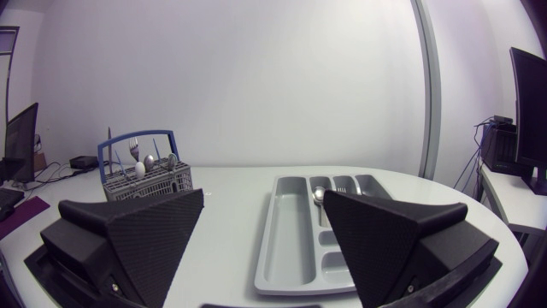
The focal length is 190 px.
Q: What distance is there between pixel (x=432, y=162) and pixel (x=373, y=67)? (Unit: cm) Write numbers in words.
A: Forty-seven centimetres
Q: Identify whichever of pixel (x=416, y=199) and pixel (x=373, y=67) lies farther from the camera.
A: Pixel (x=373, y=67)
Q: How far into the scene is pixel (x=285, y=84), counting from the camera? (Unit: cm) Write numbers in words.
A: Seventy-five centimetres
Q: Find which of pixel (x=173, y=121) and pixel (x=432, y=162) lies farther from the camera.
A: Pixel (x=173, y=121)
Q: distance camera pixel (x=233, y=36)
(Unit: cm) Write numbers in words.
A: Seventy-two centimetres
